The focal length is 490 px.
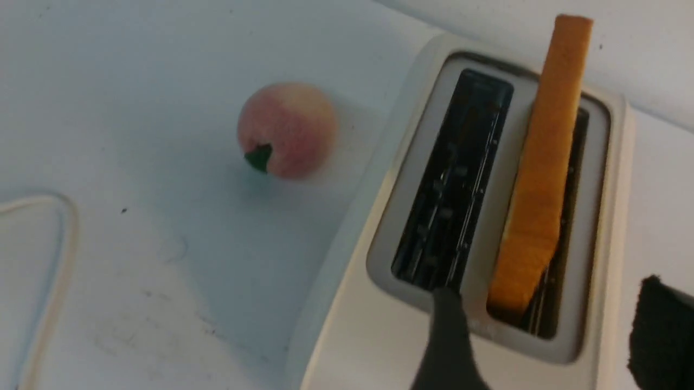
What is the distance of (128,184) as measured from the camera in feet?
1.358

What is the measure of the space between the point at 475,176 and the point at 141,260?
27.0cm

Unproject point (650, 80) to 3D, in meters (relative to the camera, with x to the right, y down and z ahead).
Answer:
(0.296, -0.125, 0.499)

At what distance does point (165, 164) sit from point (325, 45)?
0.678 feet

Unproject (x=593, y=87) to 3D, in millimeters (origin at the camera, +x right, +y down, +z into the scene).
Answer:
(131, -65, 274)

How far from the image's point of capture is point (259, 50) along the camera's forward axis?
0.504 m

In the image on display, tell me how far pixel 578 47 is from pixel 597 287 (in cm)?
10.3

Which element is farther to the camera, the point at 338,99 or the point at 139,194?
the point at 338,99

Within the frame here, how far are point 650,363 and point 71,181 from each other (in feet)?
1.422

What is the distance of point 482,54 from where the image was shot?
28.6cm

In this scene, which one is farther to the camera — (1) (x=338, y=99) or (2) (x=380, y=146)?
(1) (x=338, y=99)

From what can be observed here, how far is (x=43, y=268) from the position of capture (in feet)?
1.223

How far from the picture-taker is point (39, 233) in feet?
1.271

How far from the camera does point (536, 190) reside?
18.7cm

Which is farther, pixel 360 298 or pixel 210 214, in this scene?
pixel 210 214

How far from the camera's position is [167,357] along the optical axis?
1.136 feet

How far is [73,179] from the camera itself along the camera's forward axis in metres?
0.414

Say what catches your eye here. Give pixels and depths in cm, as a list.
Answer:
- upright golden toast slice [542,163]: 19.2 cm
